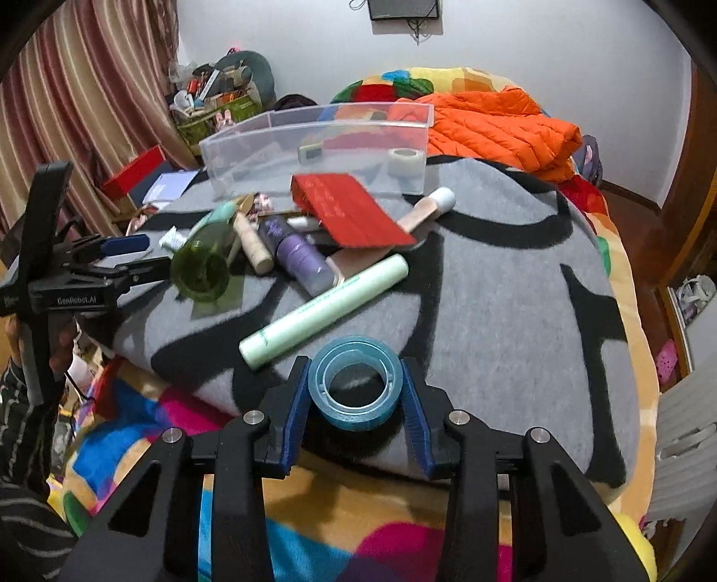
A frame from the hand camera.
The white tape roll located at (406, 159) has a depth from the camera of 22.9cm.
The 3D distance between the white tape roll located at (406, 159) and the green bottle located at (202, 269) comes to 19.4cm.
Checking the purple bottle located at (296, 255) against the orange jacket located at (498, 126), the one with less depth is the purple bottle.
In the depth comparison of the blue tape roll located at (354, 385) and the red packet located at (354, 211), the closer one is the blue tape roll.
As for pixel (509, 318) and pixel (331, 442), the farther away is pixel (509, 318).
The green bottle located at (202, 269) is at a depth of 15.2cm.
